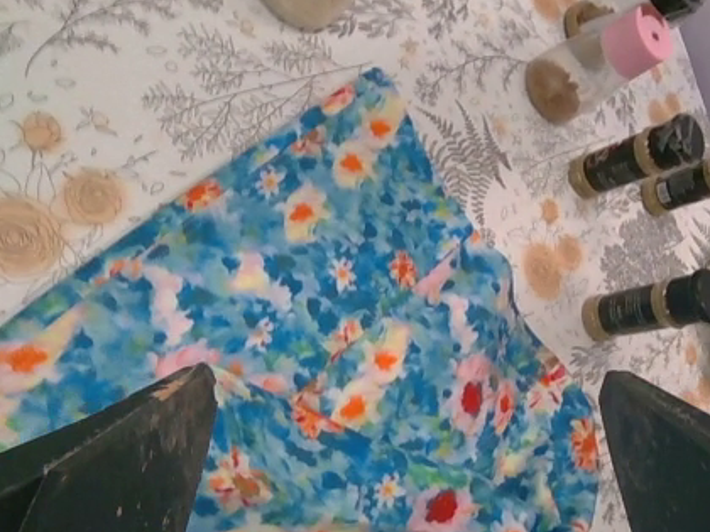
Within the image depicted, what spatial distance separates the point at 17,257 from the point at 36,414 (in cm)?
7.6

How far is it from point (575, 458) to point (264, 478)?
9.77 inches

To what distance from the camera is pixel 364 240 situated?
42.1 cm

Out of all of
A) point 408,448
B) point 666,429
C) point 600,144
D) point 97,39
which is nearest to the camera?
point 666,429

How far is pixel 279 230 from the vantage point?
0.392 metres

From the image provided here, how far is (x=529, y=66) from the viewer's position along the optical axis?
56.7 cm

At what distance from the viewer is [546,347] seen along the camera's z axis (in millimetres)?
489

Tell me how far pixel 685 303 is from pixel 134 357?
0.369m

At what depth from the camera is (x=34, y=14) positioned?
35.6cm

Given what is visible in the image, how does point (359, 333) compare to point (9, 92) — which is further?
point (359, 333)

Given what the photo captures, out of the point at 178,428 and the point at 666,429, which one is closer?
the point at 666,429

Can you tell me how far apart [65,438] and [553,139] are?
1.745ft

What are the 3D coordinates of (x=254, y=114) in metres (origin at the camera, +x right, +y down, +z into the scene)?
(-0.060, -0.091, 0.412)

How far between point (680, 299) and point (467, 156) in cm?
19.0

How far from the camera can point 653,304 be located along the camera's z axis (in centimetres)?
48.0

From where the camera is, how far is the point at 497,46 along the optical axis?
0.556m

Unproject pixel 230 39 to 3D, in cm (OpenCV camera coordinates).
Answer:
(-7.4, -13.7, 41.6)

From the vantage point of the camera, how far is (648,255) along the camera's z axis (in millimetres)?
609

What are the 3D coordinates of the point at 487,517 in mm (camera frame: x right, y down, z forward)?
(79, 151, 383)

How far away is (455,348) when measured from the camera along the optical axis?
0.435 metres

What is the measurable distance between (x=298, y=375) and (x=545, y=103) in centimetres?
33.5

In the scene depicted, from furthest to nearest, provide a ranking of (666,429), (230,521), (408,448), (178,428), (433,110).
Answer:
(433,110) → (408,448) → (230,521) → (178,428) → (666,429)
